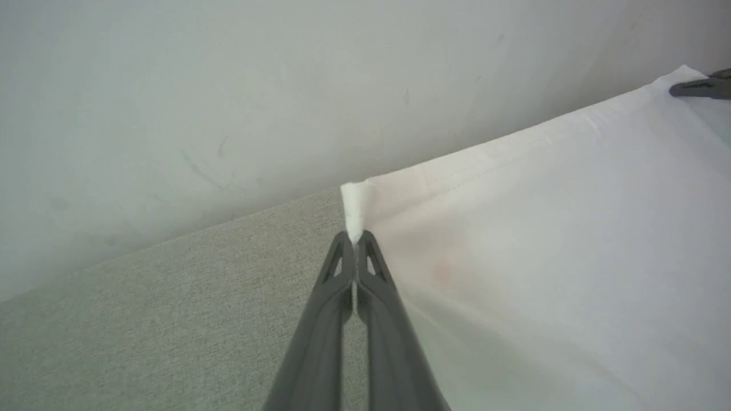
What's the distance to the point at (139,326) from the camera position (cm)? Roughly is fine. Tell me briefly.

The depth at the point at (139,326) is 20 cm.

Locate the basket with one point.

I'd need a view that shows the basket, and this one doesn't.

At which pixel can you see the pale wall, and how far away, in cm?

(228,85), 27 cm

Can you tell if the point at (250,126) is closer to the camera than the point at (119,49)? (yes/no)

No.

